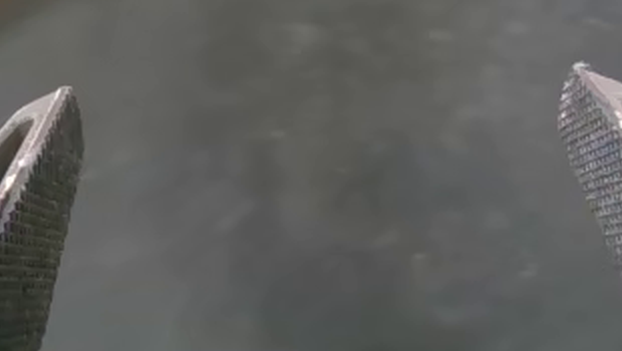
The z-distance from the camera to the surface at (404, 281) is 32 cm.
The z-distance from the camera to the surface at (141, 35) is 34 cm.
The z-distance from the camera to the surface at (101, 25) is 34 cm.
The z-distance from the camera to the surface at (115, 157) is 32 cm.
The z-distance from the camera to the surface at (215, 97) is 33 cm.
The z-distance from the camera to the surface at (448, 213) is 33 cm.
